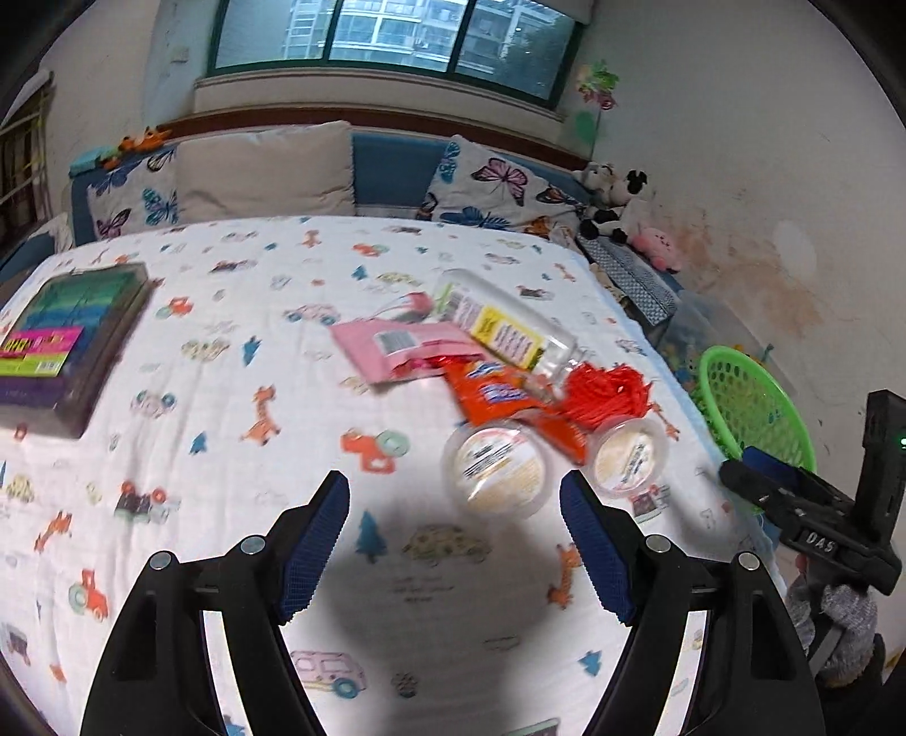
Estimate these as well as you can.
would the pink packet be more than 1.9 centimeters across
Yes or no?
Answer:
Yes
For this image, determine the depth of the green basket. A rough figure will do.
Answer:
44 centimeters
